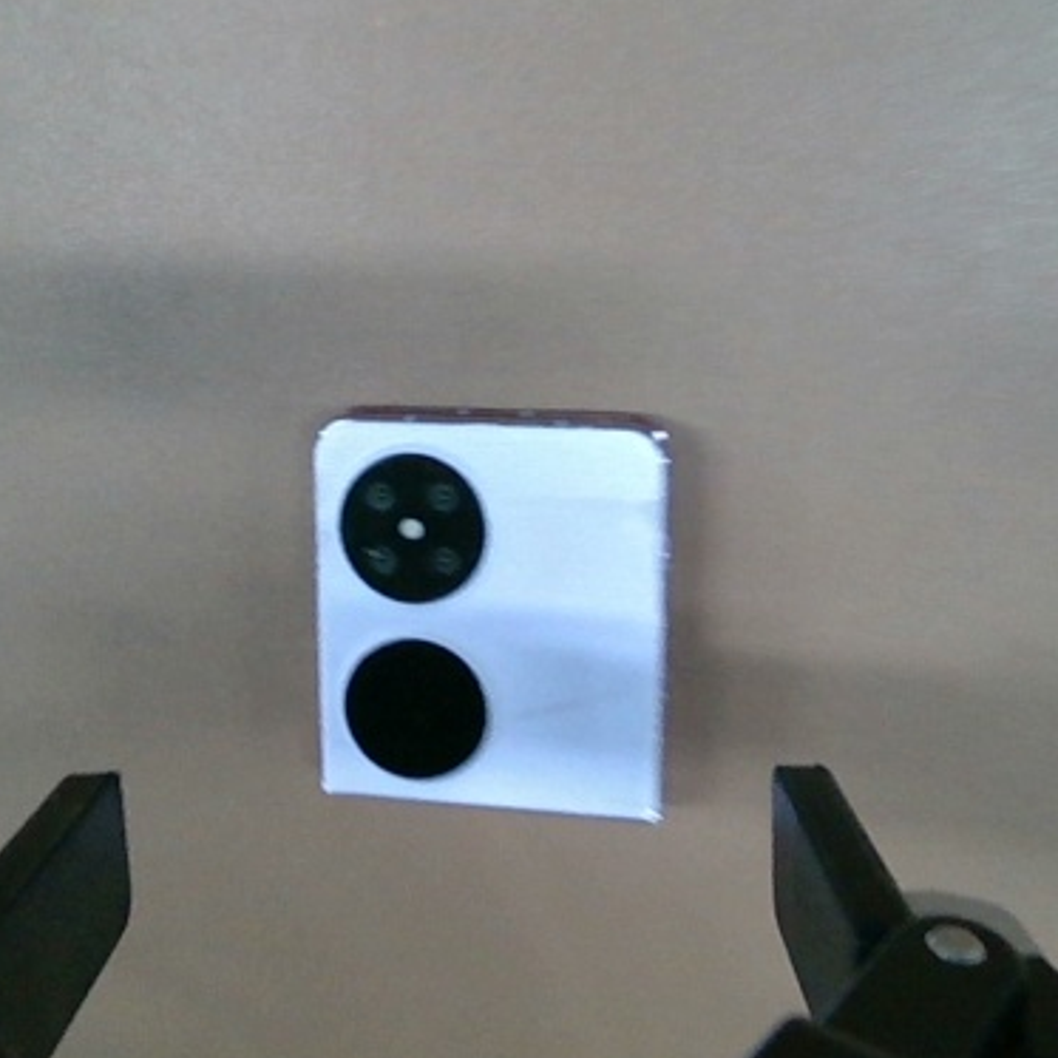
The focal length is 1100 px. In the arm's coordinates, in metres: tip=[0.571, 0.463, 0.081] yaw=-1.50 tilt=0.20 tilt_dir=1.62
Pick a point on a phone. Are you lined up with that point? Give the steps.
Phone: pixel (497, 619)
Going straight down, the gripper lands at: (529, 646)
Offset right in the picture ~ -0.007 m
Offset up in the picture ~ 0.005 m
Picture right, in the arm's axes = (cos(yaw), sin(yaw)) = (cos(-1.50), sin(-1.50)) = (0.071, -0.997)
Picture up, in the arm's axes = (-sin(yaw), cos(yaw)) = (0.997, 0.071)
Move = offset right * picture right + offset up * picture up = -0.007 * (0.071, -0.997) + 0.005 * (0.997, 0.071) = (0.004, 0.007) m
Target = tip + move = (0.571, 0.463) + (0.004, 0.007) = (0.575, 0.470) m
Distance to move = sqrt(0.004**2 + 0.007**2) = 0.008 m
Lined up (within 0.02 m)? 0.008 < 0.02, so yes
